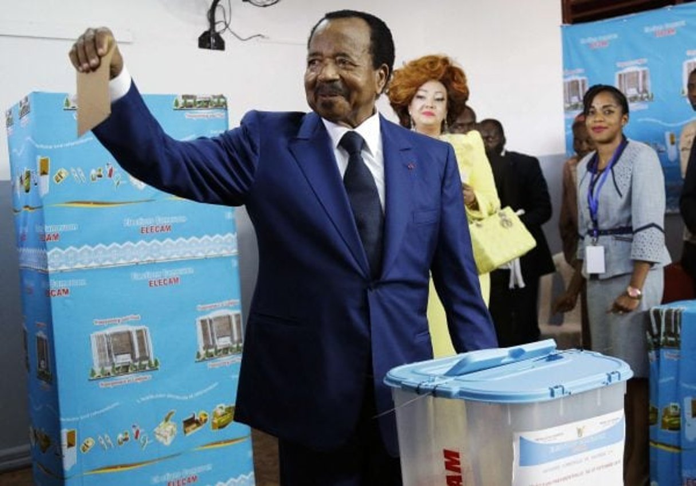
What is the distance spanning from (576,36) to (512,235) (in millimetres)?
2814

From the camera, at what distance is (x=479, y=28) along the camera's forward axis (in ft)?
19.9

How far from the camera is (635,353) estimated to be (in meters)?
3.43

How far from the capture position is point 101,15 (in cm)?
452

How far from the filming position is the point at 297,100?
5273 mm

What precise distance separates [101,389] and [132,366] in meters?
0.14

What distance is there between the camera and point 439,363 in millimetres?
1433

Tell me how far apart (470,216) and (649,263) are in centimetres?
90

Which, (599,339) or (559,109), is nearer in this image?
(599,339)

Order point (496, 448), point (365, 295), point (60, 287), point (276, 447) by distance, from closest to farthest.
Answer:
point (496, 448) → point (365, 295) → point (60, 287) → point (276, 447)

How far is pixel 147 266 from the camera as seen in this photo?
3381 millimetres

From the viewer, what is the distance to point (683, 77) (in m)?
4.89

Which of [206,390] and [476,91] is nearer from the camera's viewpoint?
[206,390]

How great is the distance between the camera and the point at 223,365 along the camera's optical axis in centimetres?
357

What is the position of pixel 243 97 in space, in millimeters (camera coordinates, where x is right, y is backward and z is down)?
(-616, -5039, -858)

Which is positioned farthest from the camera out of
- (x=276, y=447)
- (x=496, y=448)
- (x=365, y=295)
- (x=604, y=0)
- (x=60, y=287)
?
(x=604, y=0)

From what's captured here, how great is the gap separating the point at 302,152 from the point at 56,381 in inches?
77.7

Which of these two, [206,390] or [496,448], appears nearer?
[496,448]

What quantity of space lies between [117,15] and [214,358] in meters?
2.10

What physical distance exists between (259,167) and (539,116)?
15.4 ft

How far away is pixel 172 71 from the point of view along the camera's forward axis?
4738mm

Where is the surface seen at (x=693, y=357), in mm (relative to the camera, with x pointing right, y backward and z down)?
(1270, -3129, 421)

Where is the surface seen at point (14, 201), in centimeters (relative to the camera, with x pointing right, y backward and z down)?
(-142, -362, -18)
